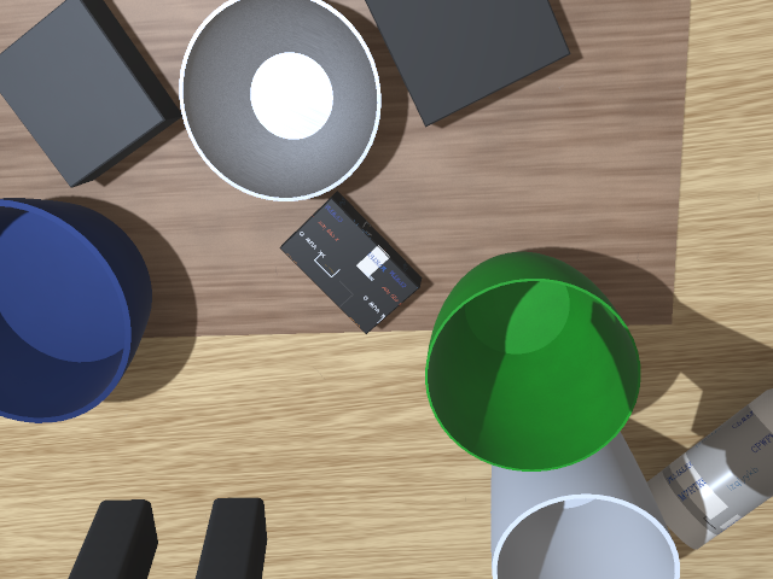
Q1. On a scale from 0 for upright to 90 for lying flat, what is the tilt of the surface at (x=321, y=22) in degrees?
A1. 44 deg

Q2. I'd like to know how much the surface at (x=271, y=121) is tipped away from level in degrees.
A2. 0 deg

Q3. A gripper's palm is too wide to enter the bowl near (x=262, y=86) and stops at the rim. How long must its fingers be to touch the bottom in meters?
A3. 0.028 m

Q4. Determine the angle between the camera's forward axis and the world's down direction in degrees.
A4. 19 deg

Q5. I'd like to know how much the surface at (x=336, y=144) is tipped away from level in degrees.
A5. 37 deg

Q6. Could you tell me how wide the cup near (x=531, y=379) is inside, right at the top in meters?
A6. 0.093 m

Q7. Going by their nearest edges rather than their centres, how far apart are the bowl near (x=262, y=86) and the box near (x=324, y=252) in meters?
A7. 0.009 m

